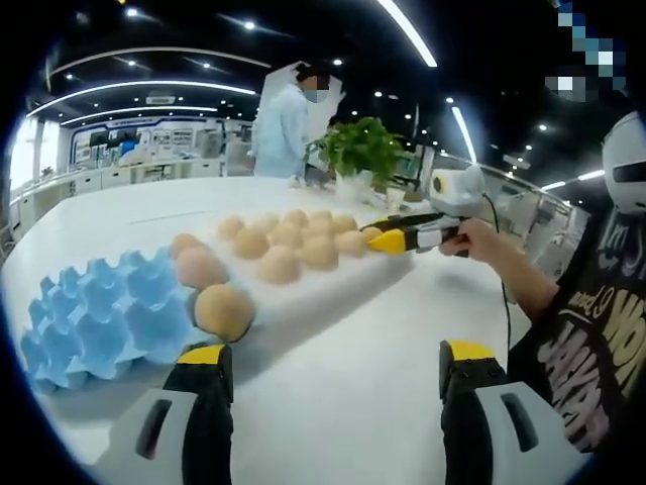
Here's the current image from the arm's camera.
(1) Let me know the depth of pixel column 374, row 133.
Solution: 677 millimetres, roughly.
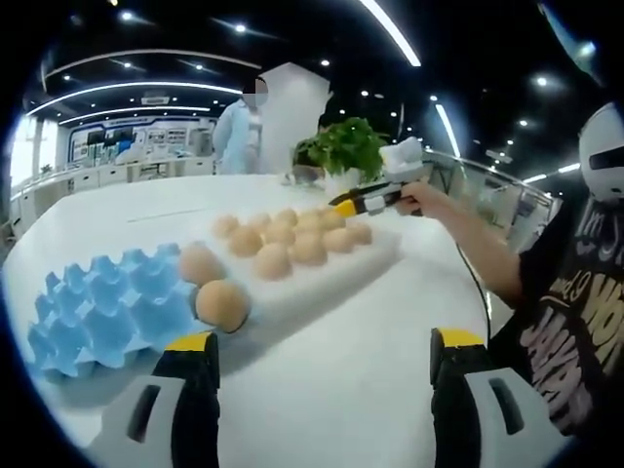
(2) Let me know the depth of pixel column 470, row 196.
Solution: 4641 millimetres, roughly.
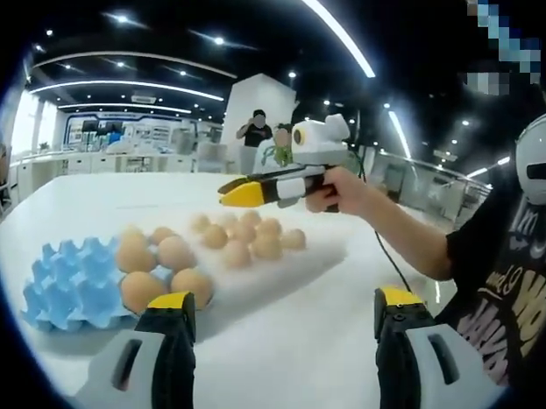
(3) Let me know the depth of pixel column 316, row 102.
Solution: 3849 millimetres, roughly.
